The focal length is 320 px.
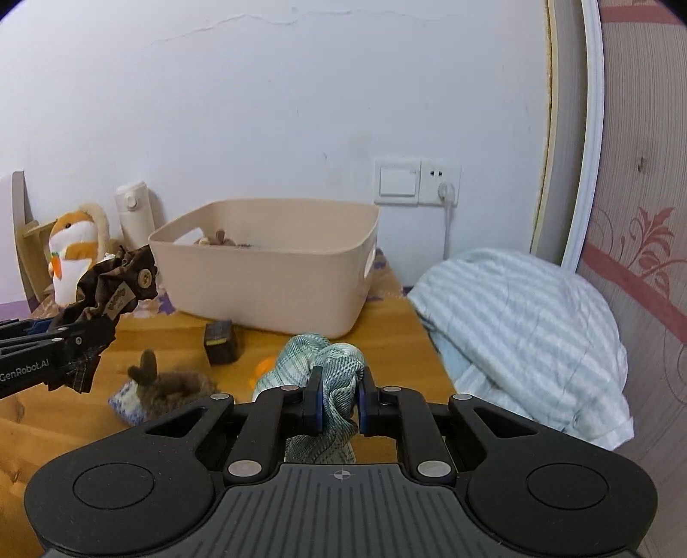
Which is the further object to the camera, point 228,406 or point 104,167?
point 104,167

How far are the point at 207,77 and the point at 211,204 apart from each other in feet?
0.77

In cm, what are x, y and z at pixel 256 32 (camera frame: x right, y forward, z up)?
(-14.1, 38.7, 45.6)

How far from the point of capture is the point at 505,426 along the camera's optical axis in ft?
0.24

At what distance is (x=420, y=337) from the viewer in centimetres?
38.5

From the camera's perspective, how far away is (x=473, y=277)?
1.595 feet

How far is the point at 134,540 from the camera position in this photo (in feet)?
0.10

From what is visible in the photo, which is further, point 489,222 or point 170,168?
point 489,222

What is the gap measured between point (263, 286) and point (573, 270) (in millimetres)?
614

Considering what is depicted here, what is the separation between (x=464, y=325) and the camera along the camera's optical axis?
1.315ft

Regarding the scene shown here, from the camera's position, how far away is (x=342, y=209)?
1.555ft

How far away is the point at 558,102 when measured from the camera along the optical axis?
1.525 ft

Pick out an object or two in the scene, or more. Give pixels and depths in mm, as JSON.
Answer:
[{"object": "beige container", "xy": [275, 262], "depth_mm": 317}, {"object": "green scrunchie", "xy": [326, 365], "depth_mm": 119}]

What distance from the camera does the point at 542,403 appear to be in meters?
0.31

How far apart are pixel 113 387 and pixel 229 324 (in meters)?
0.17

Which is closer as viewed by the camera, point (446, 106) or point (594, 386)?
point (594, 386)

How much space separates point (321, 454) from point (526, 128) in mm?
707

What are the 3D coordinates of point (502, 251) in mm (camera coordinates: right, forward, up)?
(269, 481, 83)
